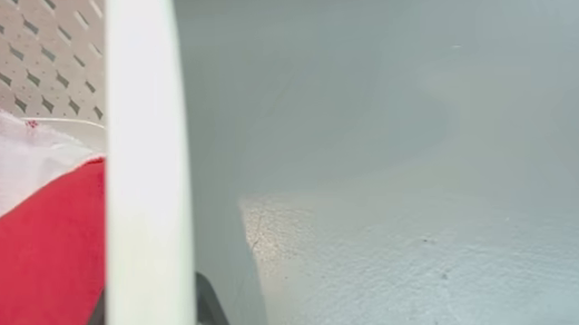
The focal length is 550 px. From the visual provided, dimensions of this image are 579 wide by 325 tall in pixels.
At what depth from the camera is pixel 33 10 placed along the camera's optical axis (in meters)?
0.163

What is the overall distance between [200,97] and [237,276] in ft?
0.256

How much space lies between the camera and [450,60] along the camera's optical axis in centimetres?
24.8

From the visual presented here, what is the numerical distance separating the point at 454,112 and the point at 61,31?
153mm

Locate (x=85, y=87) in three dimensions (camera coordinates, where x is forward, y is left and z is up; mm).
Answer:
(179, 66, 25)

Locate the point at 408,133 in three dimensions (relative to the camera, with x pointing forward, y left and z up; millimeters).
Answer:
(238, -46, 10)

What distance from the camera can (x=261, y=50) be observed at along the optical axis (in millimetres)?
248

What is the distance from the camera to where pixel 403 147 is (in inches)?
9.29

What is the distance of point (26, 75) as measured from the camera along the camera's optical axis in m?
0.181

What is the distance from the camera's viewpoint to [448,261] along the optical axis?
0.722 feet

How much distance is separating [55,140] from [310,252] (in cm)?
10.6

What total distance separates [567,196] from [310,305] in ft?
0.336

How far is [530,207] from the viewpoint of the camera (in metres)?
0.226

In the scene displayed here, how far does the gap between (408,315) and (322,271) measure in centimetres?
3.6

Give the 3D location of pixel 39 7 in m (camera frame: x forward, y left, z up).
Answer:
(0.162, 0.073, 0.046)

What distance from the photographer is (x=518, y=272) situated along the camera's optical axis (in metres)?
0.218

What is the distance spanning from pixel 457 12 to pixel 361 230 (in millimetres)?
98

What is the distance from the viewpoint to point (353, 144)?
23.6cm
